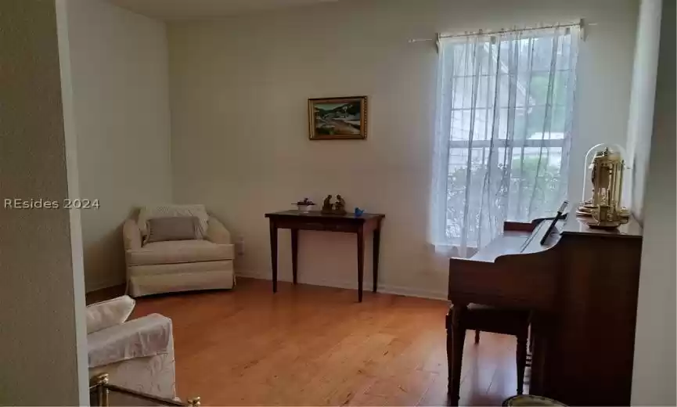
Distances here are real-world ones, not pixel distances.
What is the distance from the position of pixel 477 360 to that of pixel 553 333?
85 cm

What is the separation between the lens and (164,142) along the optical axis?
4.87 metres

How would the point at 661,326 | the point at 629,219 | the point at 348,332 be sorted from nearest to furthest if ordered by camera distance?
1. the point at 661,326
2. the point at 629,219
3. the point at 348,332

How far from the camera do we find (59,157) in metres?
1.23

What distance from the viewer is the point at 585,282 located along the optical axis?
6.04 feet

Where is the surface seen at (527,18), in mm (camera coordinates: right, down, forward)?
(1411, -1378, 3518)

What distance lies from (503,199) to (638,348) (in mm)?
2183

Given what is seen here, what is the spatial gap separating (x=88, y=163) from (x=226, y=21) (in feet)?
6.04

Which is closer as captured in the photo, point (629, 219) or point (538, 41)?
point (629, 219)

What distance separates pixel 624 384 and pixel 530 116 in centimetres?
216

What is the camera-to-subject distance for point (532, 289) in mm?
1928

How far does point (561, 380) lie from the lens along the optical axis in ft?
6.34

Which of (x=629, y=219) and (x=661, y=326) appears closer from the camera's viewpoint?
(x=661, y=326)

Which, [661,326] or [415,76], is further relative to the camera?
[415,76]

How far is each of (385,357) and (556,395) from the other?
1002mm

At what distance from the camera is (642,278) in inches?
58.0

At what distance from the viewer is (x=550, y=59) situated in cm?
341

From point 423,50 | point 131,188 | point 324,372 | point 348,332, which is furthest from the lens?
point 131,188

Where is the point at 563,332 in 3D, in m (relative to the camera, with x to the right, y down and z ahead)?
(0.90, 0.52, 1.90)

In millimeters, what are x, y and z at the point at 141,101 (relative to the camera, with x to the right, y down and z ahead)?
(-1925, -997, 4609)

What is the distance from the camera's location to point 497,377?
248cm

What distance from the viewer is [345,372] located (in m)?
2.52

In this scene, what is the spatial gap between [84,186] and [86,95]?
0.78m
